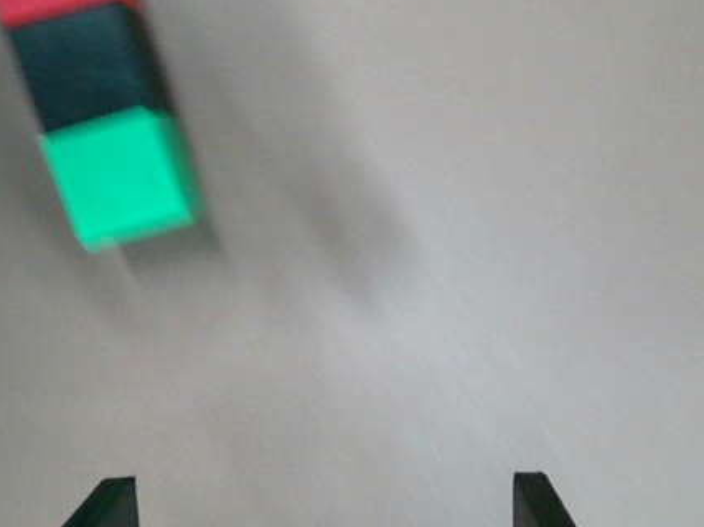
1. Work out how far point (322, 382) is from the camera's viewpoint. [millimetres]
Depth: 257mm.
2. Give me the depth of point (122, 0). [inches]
It's 7.7in away.
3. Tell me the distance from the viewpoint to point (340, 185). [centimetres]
The depth is 24.0cm.
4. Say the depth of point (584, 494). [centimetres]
Estimated at 27.9cm.
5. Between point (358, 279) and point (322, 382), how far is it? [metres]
roughly 0.045m
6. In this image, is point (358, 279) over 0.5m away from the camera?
No
